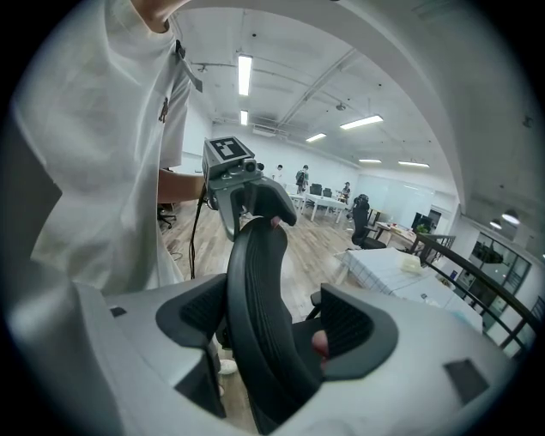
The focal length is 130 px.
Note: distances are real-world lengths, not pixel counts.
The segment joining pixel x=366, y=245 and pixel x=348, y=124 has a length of 3.00 meters.
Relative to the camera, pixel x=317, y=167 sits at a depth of 6.31 meters.
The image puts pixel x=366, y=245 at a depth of 2.06 meters.
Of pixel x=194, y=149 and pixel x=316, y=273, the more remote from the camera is pixel x=194, y=149.
